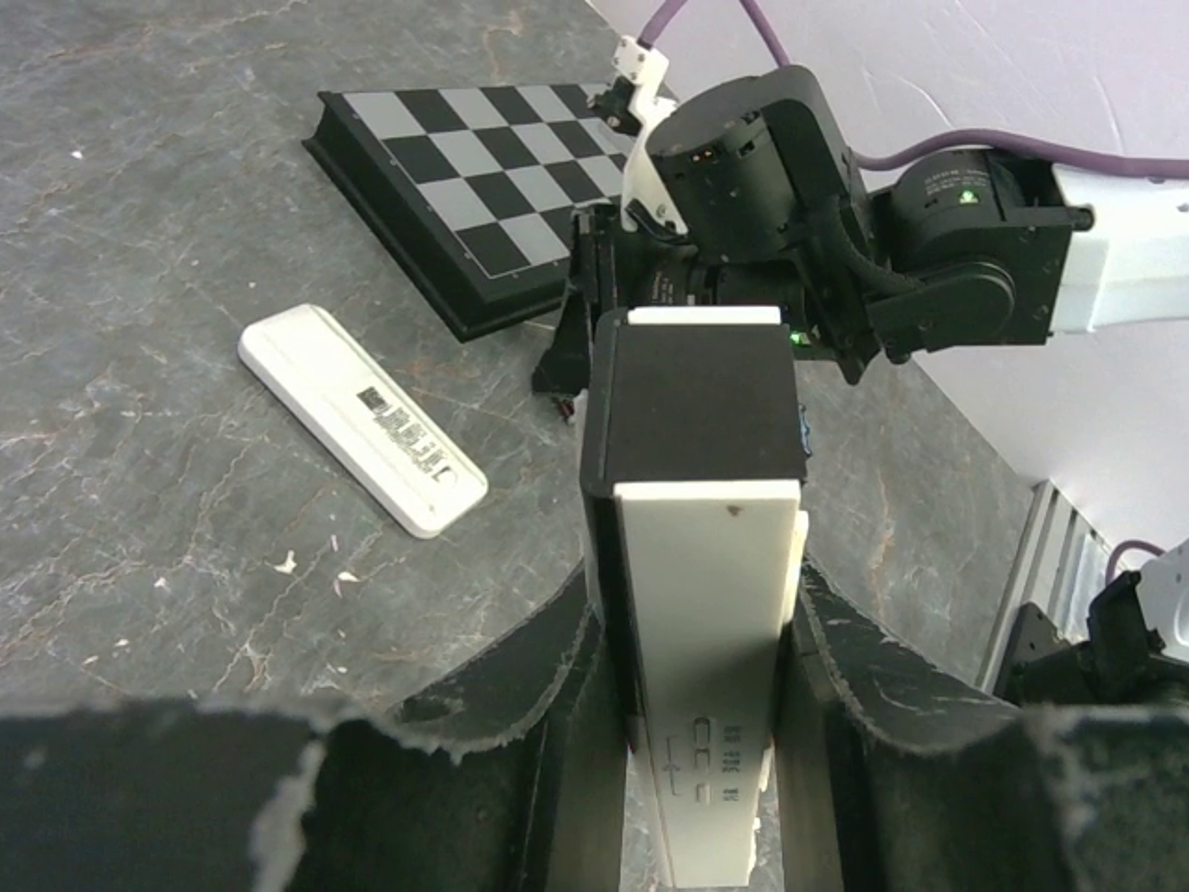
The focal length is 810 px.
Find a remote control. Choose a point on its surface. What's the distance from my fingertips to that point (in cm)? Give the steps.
Where the fingertips would meet: at (702, 549), depth ≈ 14.9 cm
Remote control: at (365, 422), depth ≈ 37.8 cm
Ahead = object depth − fingertip depth = 37.8 − 14.9 = 22.9 cm
Right of the fingertips ≈ -16.2 cm
Down from the fingertips ≈ -3.1 cm
Distance = √(ahead² + right² + down²) = √(22.9² + (-16.2)² + (-3.1)²) = 28.2 cm
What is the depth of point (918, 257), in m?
0.314
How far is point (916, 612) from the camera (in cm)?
59.5
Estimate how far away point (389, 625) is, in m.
0.359
